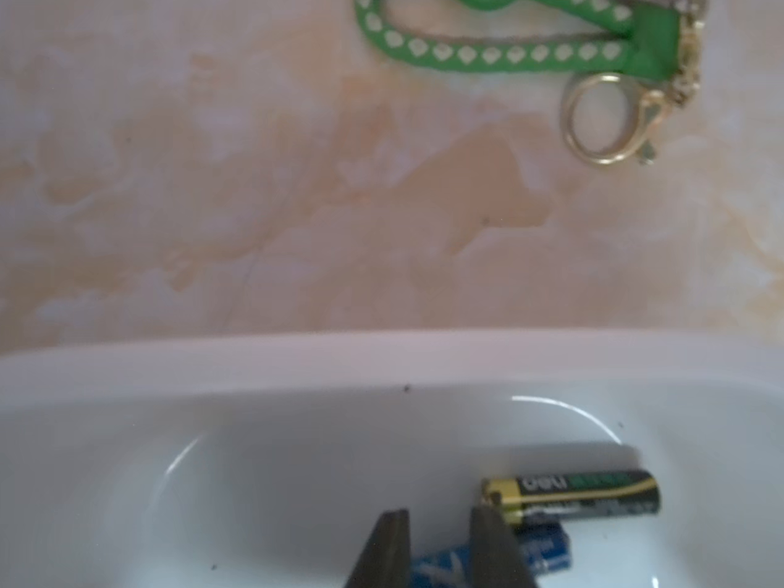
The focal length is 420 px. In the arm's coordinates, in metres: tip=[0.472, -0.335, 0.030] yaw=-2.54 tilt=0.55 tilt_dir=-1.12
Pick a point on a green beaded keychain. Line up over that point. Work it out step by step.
Green beaded keychain: at (646, 55)
Where the gripper would land: (431, 511)
Offset right in the image ≈ 0.058 m
Offset up in the image ≈ 0.113 m
Image right, in the arm's axes = (cos(yaw), sin(yaw)) = (cos(-2.54), sin(-2.54)) = (-0.824, -0.566)
Image up, in the arm's axes = (-sin(yaw), cos(yaw)) = (0.566, -0.824)
Move = offset right × image right + offset up × image up = 0.058 × (-0.824, -0.566) + 0.113 × (0.566, -0.824) = (0.016, -0.126) m
Goal = tip + move = (0.472, -0.335) + (0.016, -0.126) = (0.488, -0.461) m
Distance to move = √(0.016² + (-0.126)²) = 0.127 m
Lined up before moving (within 0.02 m)? 0.127 ≥ 0.02, so no
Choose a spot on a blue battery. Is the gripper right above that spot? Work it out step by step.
Blue battery: at (440, 572)
Where the gripper would land: (431, 511)
Offset right in the image ≈ 0.002 m
Offset up in the image ≈ -0.011 m
Image right, in the arm's axes = (cos(yaw), sin(yaw)) = (cos(-2.54), sin(-2.54)) = (-0.824, -0.566)
Image up, in the arm's axes = (-sin(yaw), cos(yaw)) = (0.566, -0.824)
Move = offset right × image right + offset up × image up = 0.002 × (-0.824, -0.566) + (-0.011) × (0.566, -0.824) = (-0.008, 0.008) m
Goal = tip + move = (0.472, -0.335) + (-0.008, 0.008) = (0.464, -0.327) m
Distance to move = √((-0.008)² + 0.008²) = 0.011 m
Lined up (within 0.02 m)? 0.011 < 0.02, so yes
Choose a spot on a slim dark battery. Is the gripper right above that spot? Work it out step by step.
Slim dark battery: at (547, 498)
Where the gripper would land: (431, 511)
Offset right in the image ≈ 0.029 m
Offset up in the image ≈ 0.005 m
Image right, in the arm's axes = (cos(yaw), sin(yaw)) = (cos(-2.54), sin(-2.54)) = (-0.824, -0.566)
Image up, in the arm's axes = (-sin(yaw), cos(yaw)) = (0.566, -0.824)
Move = offset right × image right + offset up × image up = 0.029 × (-0.824, -0.566) + 0.005 × (0.566, -0.824) = (-0.021, -0.021) m
Goal = tip + move = (0.472, -0.335) + (-0.021, -0.021) = (0.451, -0.356) m
Distance to move = √((-0.021)² + (-0.021)²) = 0.030 m
Lined up (within 0.02 m)? 0.030 ≥ 0.02, so no
